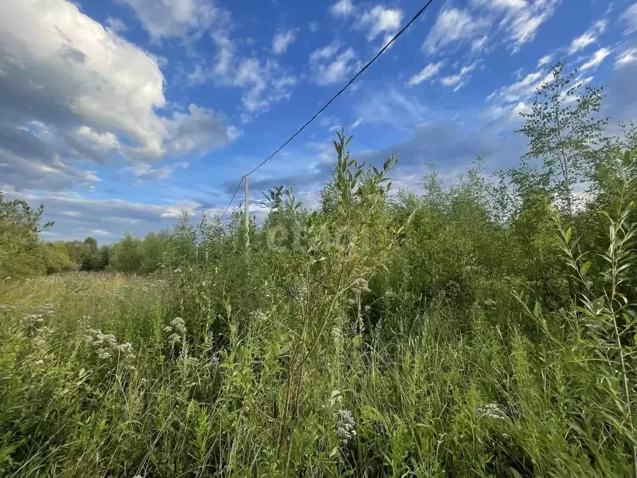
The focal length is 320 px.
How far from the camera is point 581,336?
277 centimetres

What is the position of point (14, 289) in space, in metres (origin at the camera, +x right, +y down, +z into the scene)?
(-4.79, 0.80, 4.99)

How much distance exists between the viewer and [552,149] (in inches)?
261

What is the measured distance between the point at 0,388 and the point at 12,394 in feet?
0.79

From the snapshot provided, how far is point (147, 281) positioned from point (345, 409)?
7.85 meters

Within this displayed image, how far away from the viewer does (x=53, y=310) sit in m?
3.88

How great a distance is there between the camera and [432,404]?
2398 millimetres

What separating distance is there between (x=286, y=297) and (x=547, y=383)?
224cm

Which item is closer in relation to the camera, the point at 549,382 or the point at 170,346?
the point at 549,382

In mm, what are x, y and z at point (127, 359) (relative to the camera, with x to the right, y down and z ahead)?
(-1691, 1067, 2811)

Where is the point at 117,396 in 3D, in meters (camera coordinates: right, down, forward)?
(-1.62, 1.26, 2.54)

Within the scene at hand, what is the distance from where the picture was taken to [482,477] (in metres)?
1.48

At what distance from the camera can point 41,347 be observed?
106 inches

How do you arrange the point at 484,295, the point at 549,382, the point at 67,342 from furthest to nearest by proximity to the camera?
the point at 484,295 > the point at 67,342 > the point at 549,382

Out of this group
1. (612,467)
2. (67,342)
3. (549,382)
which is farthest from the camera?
(67,342)

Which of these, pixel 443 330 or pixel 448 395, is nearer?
pixel 448 395

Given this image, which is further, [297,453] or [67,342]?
[67,342]

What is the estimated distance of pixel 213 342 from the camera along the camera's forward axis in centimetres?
353

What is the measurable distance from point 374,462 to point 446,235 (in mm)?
4125

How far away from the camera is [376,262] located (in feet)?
4.94

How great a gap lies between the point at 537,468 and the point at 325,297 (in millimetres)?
1421

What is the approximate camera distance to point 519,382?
7.51 ft

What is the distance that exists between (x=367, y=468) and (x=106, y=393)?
2205 millimetres
